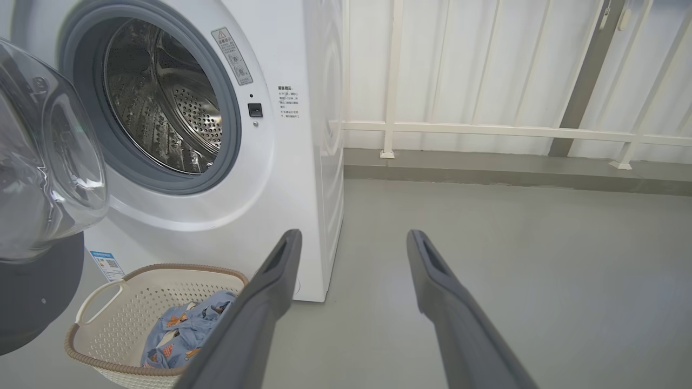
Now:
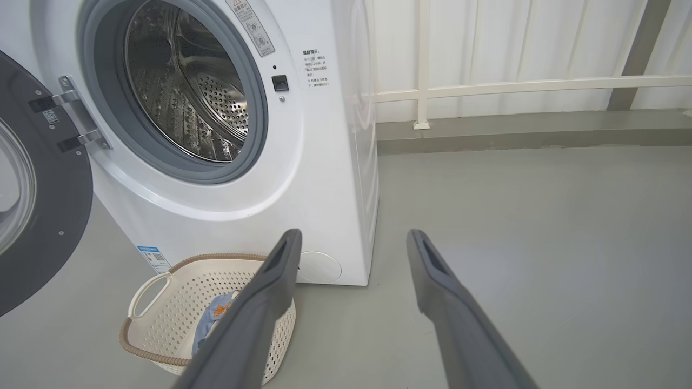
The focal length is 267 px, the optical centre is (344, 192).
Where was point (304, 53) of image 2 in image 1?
[279, 88]
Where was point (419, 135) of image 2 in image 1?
[384, 163]
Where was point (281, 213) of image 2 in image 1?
[244, 228]
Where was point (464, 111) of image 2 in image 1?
[426, 145]
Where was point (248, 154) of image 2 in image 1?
[218, 169]
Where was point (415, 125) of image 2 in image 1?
[381, 154]
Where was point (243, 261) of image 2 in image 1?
[202, 273]
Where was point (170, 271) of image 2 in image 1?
[124, 278]
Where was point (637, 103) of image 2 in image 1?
[573, 152]
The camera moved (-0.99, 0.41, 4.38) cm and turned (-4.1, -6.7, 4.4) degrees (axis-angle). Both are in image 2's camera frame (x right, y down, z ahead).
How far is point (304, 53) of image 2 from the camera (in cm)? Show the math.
In image 1: (279, 88)
Lens distortion: small
Corrected for the turn = (279, 88) rotated by (4.1, 6.7, -4.4) degrees = (301, 72)
Parallax in y = 72 − 53 = 19 px
Pixels from centre = 72 − 192 = -120 px
Depth = (focal length × move down − pixels from centre × move ahead) / parallax = (267 × 0.41 − (-120) × 4.38) / 19 = (109.47 − (-525.6)) / 19 = 635.07 / 19 = 33.4 cm
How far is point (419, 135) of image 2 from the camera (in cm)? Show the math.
In image 1: (384, 163)
Lens distortion: small
Corrected for the turn = (384, 163) rotated by (4.1, 6.7, -4.4) degrees = (414, 138)
Parallax in x = 414 − 419 = -5 px, too small to triangulate
Depth ≈ 112.3 cm
